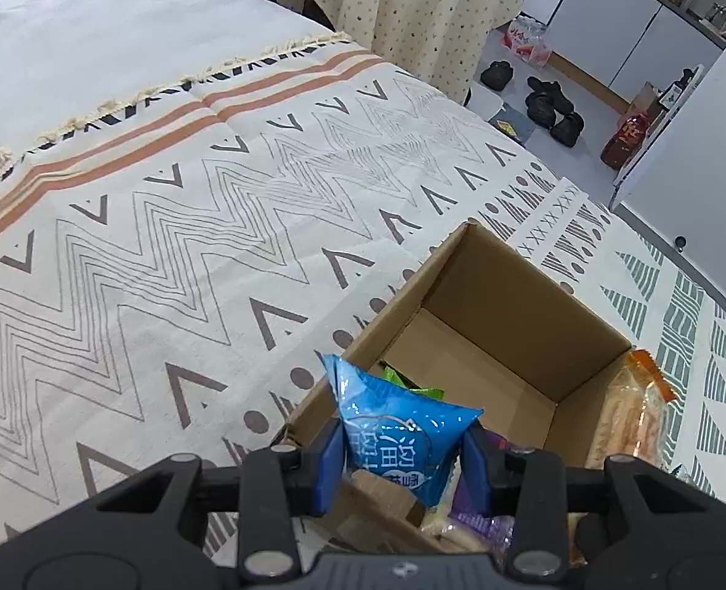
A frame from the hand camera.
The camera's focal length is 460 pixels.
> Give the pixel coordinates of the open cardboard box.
(505, 340)
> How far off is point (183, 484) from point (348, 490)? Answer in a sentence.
distance from point (348, 490) to point (183, 484) is roughly 4.3 inches
